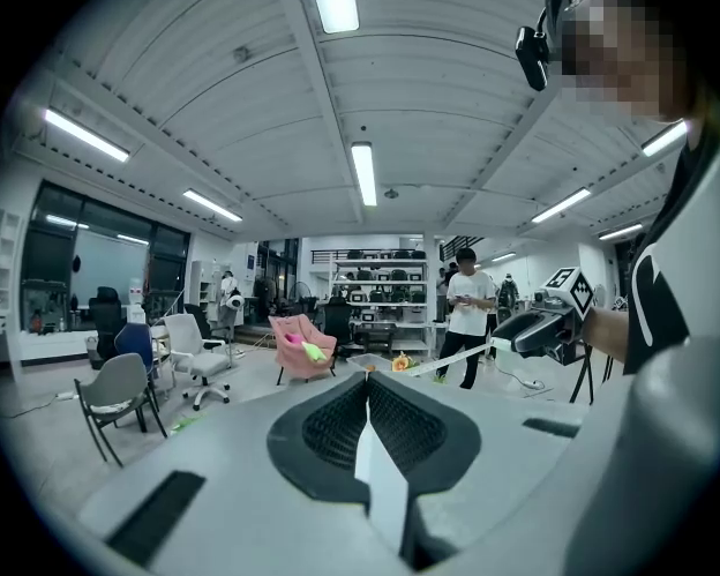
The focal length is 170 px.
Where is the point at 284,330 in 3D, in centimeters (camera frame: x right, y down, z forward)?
(-99.0, 56.1, 215.9)

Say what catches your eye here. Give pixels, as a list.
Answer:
- tape [454,359]
- white strip [381,478]

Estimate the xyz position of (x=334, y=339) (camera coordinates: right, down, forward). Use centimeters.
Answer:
(-34.5, 69.0, 225.2)

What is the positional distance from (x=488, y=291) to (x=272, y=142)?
2.957 m

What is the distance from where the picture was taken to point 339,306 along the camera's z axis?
10.577 feet

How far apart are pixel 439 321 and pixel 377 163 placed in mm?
2809

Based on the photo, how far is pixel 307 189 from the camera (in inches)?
106.07

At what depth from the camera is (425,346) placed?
10.769 ft

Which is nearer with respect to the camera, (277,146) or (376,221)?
(277,146)

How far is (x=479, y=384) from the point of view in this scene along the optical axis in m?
1.900

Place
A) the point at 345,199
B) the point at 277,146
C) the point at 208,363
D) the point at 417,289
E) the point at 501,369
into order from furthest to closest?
1. the point at 417,289
2. the point at 345,199
3. the point at 501,369
4. the point at 277,146
5. the point at 208,363

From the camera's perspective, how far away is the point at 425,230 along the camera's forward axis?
3794 millimetres

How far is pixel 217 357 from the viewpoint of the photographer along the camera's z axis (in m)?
1.562

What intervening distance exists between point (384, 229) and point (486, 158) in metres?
2.525

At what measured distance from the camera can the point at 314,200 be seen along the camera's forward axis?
10.052ft

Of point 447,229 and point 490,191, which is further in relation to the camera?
point 447,229

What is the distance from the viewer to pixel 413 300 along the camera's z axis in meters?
3.385

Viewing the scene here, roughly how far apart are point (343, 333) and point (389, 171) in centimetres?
281.3
